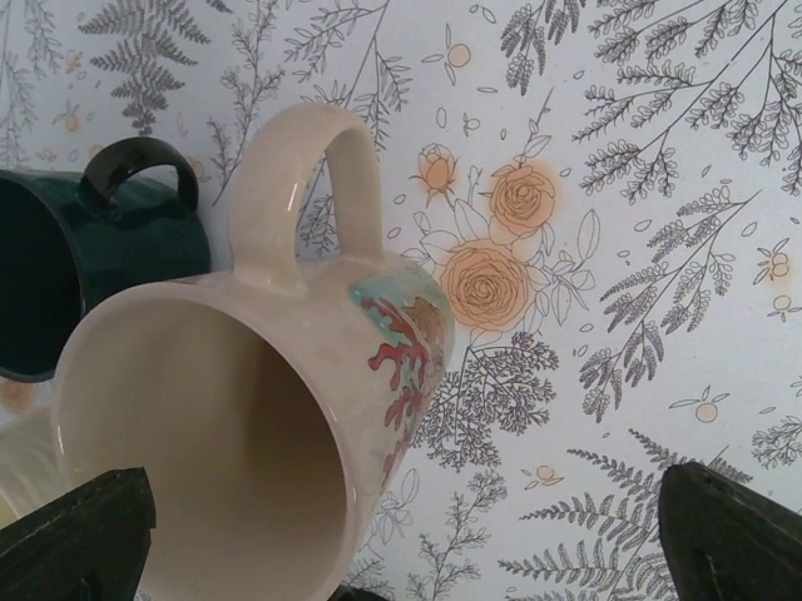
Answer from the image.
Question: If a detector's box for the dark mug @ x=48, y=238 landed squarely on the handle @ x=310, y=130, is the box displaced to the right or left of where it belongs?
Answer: Right

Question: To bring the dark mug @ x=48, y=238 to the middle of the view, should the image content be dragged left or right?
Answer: Right

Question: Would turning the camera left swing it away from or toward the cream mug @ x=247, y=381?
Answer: Toward

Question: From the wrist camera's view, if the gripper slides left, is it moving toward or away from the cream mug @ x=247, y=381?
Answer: Toward

